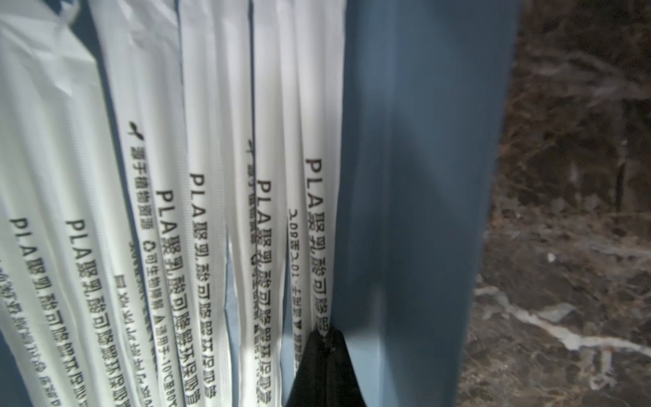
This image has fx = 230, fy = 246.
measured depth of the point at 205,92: 71mm.
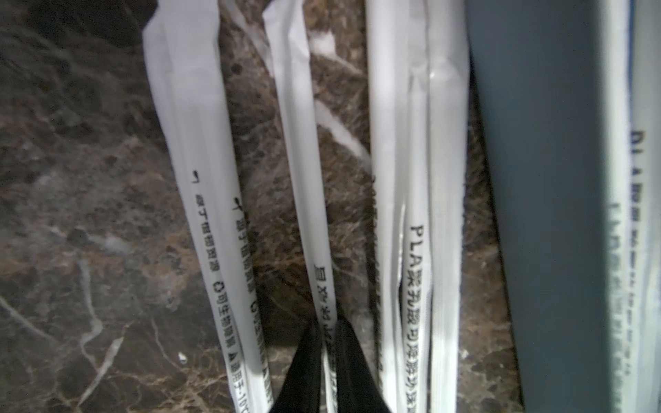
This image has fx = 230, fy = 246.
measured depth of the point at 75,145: 77mm.
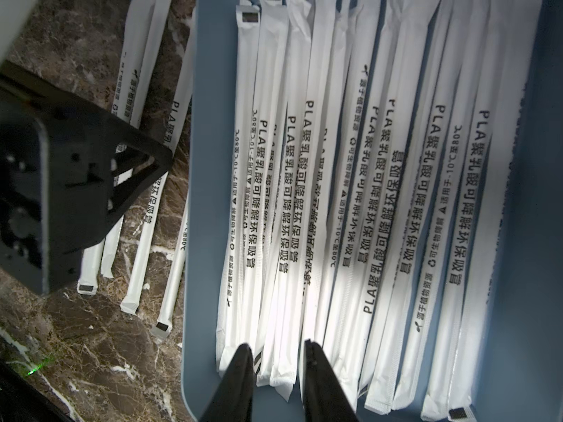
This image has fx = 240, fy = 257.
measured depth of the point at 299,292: 154mm.
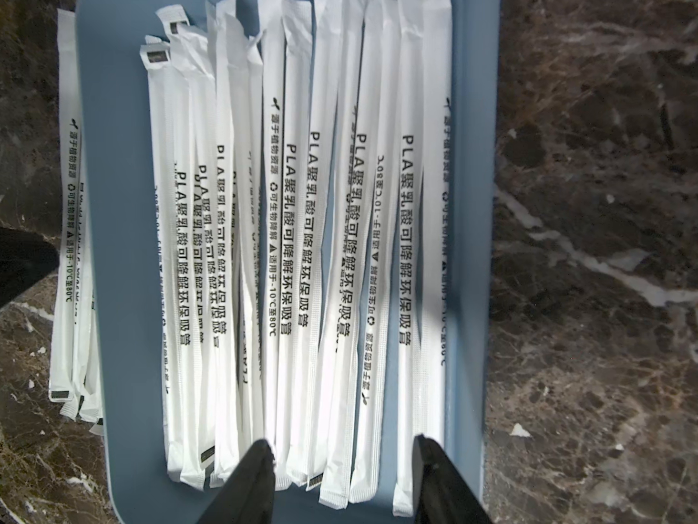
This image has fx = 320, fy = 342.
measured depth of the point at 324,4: 151mm.
